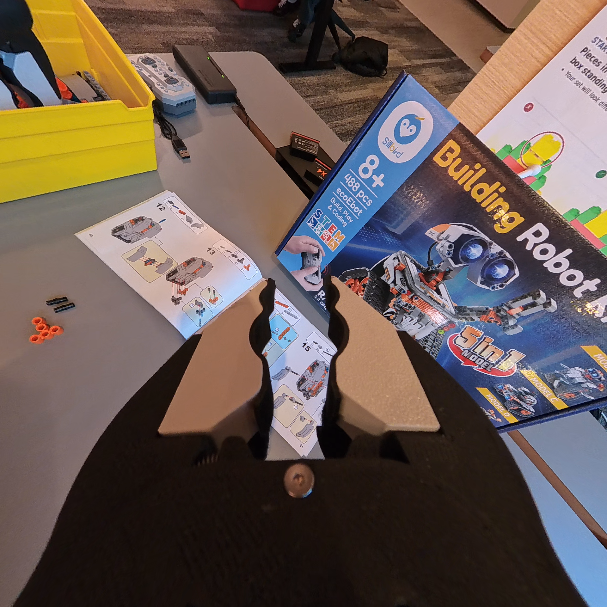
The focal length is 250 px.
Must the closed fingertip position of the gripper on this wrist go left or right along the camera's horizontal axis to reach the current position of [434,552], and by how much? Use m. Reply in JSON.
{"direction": "right", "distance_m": 0.023}

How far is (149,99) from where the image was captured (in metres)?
0.28

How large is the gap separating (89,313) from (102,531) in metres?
0.29

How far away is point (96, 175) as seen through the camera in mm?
321

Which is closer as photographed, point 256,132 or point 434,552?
point 434,552

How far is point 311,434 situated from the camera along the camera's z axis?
28.9 centimetres

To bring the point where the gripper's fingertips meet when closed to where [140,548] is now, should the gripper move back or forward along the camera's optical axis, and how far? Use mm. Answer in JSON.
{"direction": "back", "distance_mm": 111}

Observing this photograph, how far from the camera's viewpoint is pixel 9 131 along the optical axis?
23.4 cm

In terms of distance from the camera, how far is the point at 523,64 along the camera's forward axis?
0.23m

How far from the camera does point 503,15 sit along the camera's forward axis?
14.719ft

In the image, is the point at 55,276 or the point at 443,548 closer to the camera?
the point at 443,548

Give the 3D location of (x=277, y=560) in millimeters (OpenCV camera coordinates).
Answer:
(-4, 41, 41)

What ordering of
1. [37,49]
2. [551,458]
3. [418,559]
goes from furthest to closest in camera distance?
[551,458] > [37,49] > [418,559]

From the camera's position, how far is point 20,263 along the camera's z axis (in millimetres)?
269

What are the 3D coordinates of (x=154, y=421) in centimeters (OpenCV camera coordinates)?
(-3.8, 3.0, 6.5)

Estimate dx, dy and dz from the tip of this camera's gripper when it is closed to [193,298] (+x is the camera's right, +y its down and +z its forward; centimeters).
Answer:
(-12.6, 0.7, 14.2)

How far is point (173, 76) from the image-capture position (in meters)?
0.40

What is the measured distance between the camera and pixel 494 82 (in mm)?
241

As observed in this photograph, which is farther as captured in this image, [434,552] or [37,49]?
[37,49]

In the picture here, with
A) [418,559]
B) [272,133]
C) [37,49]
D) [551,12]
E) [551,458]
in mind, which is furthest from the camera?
[272,133]

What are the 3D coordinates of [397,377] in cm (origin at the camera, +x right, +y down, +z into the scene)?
(2.8, 2.2, 7.7)

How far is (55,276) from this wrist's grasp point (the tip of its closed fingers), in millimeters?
293

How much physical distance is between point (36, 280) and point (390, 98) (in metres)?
0.39

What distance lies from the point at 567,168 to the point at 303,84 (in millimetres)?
2277

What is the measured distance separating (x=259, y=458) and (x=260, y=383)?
235 millimetres

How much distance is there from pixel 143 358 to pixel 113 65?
1.189ft

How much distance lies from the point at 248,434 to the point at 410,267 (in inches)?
9.25
